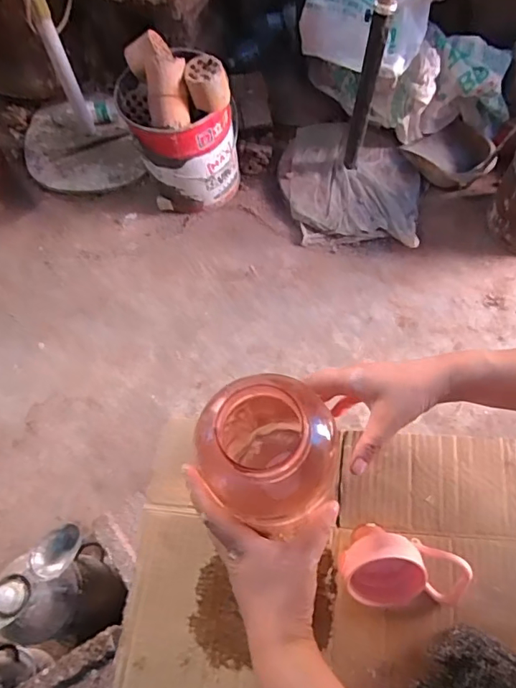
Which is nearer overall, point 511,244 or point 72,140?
point 511,244

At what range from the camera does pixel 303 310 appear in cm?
143.3

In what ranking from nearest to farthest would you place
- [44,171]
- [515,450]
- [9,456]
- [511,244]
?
[515,450] → [9,456] → [511,244] → [44,171]

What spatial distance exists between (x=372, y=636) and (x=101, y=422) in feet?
3.428

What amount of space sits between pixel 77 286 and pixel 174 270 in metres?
0.292

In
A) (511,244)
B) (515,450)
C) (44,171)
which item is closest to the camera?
(515,450)

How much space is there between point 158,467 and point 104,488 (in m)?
0.820

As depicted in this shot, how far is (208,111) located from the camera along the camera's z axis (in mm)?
1386

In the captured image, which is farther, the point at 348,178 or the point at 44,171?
the point at 44,171

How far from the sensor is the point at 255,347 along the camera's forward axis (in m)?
1.379

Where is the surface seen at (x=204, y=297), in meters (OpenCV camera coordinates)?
(-0.149, -0.134, 1.491)

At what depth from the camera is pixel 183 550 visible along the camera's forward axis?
0.473m

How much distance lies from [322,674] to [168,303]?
1269mm

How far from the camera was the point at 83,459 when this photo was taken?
4.244 ft

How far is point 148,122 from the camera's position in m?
1.427

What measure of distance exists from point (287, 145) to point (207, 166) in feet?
1.366

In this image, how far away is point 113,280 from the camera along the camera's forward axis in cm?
155.7

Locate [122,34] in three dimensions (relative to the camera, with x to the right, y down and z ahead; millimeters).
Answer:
(-451, -1055, 1796)

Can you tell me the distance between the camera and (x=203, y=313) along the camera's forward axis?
1.462m

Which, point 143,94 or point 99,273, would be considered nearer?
point 143,94

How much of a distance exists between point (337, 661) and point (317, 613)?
0.043 m

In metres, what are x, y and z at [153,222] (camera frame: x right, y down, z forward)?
(-0.322, -0.382, 1.631)

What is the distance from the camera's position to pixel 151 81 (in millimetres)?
1327
